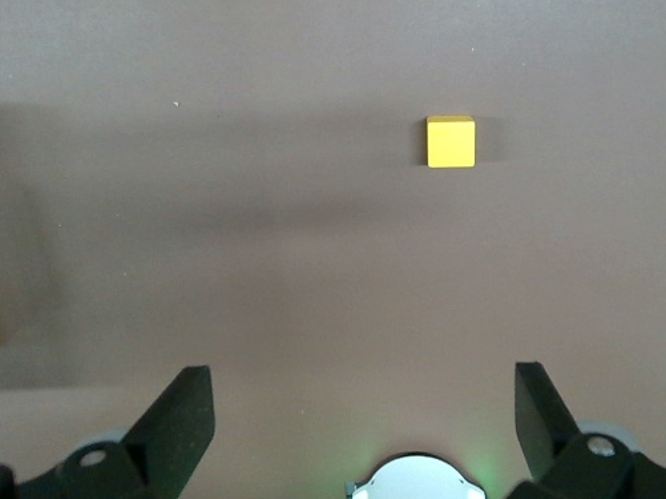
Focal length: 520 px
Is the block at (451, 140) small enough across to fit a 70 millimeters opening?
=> Yep
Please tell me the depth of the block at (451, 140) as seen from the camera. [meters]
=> 0.554 meters
